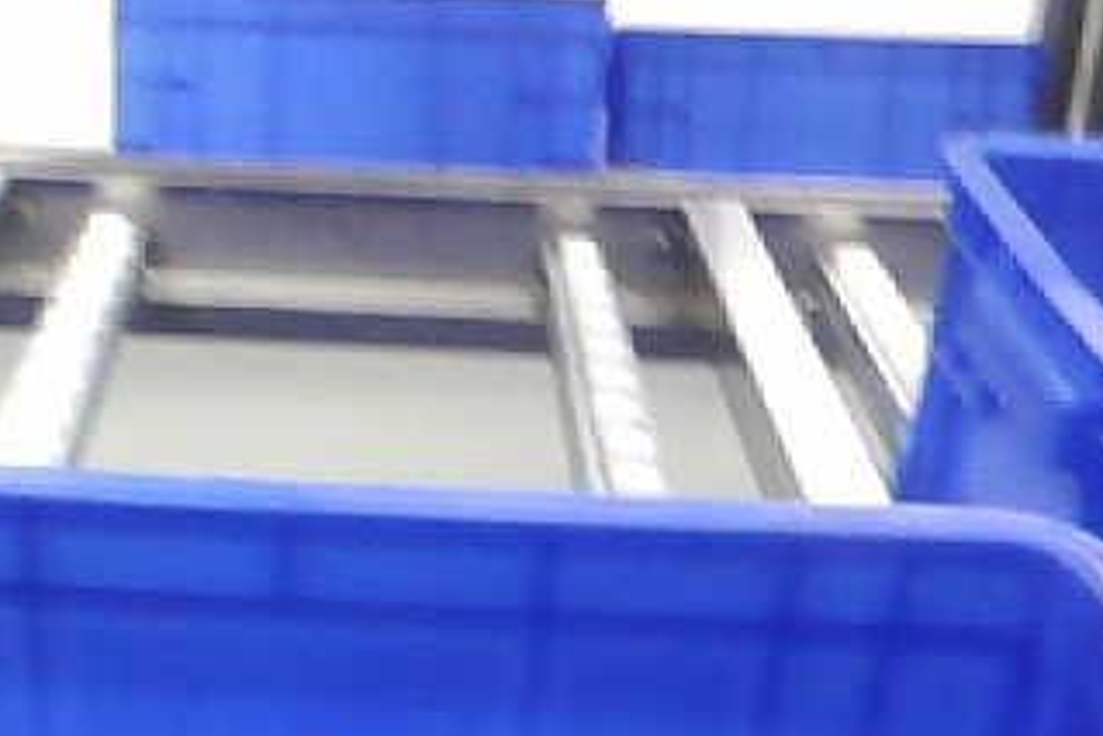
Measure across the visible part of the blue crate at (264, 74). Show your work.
Actual size ≈ 35.6 cm
Opposite edges: (119, 66), (603, 85)
Size in the image = √((603 − 119)² + (85 − 66)²) = 484 px
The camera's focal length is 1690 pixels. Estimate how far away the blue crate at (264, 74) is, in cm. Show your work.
Depth = focal length × actual size ÷ size in the image = 1690 × 35.6 ÷ 484 = 124.3 cm
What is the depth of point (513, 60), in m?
1.235
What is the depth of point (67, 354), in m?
0.870
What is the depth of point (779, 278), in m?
0.958
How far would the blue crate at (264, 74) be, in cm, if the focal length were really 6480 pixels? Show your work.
Depth = focal length × actual size ÷ size in the image = 6480 × 35.6 ÷ 484 = 476.6 cm
